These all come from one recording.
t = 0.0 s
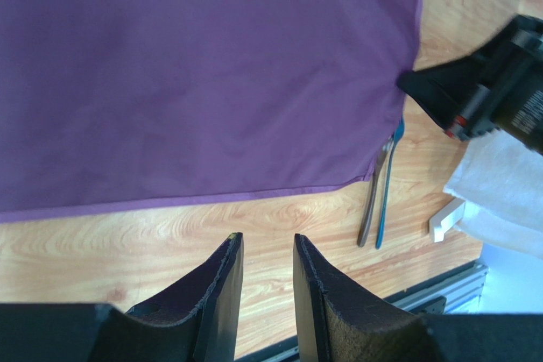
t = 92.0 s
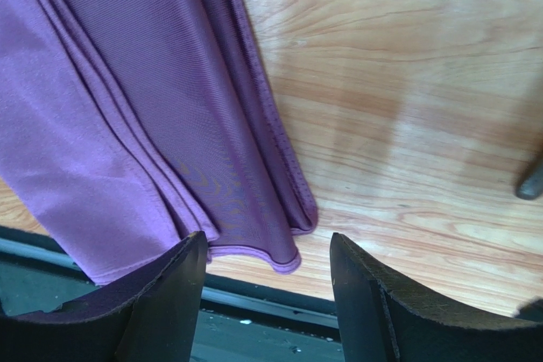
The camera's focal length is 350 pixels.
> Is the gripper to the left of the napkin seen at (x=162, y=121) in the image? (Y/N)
N
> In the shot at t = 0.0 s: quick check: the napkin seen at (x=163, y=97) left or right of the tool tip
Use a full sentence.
Measured against the claw, the napkin seen at (x=163, y=97) lies left.
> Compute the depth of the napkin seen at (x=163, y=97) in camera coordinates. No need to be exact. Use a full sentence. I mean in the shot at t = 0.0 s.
Along the camera's viewing axis, the napkin seen at (x=163, y=97) is 27 cm out.
